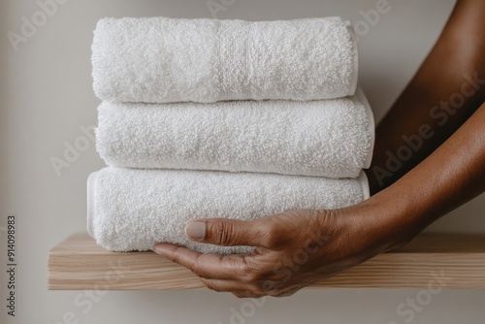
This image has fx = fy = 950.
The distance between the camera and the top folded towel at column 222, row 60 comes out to 32 inches.
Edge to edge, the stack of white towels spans 9 inches.
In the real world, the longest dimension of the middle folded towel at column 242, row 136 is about 9 inches.
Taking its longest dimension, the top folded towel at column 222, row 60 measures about 9 inches.
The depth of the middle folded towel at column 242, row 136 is 32 inches.
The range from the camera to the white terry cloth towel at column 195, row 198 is 33 inches.
